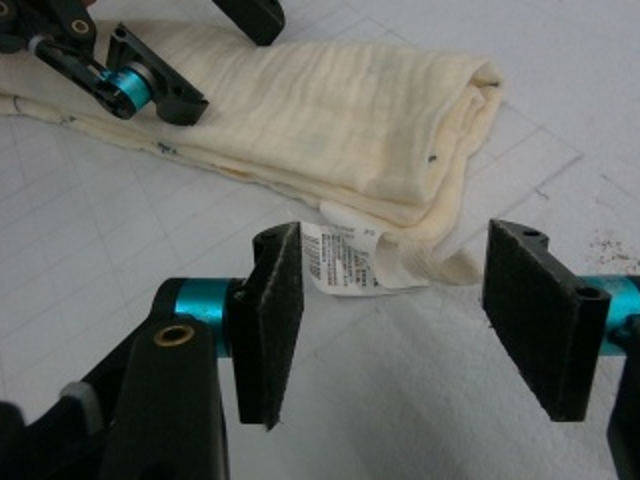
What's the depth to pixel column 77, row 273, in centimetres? About 17.8 cm.
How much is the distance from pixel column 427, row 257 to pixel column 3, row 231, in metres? They're about 0.189 m apart.
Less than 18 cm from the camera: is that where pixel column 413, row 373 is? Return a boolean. True
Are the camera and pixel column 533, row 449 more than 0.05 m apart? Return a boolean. True
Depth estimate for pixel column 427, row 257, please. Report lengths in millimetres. Estimated at 138 mm.
